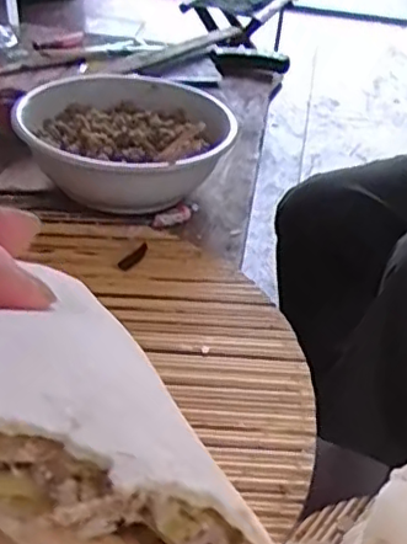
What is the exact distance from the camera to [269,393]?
50.6 cm

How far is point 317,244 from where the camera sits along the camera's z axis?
974mm

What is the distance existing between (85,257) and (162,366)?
0.166 metres

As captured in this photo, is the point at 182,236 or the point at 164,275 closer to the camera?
the point at 164,275

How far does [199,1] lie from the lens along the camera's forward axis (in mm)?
2472

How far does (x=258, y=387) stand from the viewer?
0.511 m

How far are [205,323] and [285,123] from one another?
6.265 ft

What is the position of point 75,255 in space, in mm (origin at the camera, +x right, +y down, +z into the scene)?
(-118, -15, 646)

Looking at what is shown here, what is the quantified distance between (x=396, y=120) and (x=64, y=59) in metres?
1.591

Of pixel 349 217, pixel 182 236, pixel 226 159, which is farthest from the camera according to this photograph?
pixel 349 217

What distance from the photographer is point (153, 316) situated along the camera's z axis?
56.6cm

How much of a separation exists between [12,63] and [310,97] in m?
1.636

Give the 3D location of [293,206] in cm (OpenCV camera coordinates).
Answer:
(12.0, -8.7, 94.3)

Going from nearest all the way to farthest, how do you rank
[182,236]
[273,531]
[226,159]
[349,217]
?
[273,531] → [182,236] → [226,159] → [349,217]

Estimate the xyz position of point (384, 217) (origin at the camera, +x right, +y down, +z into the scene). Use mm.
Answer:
(238, -71, 930)

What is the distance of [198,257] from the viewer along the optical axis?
2.152ft

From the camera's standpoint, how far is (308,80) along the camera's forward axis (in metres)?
2.758

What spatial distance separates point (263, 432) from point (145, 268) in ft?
0.694

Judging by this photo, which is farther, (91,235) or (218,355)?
(91,235)

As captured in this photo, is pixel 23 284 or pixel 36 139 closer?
pixel 23 284

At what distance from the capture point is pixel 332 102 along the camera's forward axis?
2.553 meters

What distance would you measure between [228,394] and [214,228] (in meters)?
0.259

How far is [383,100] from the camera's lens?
2.598 m
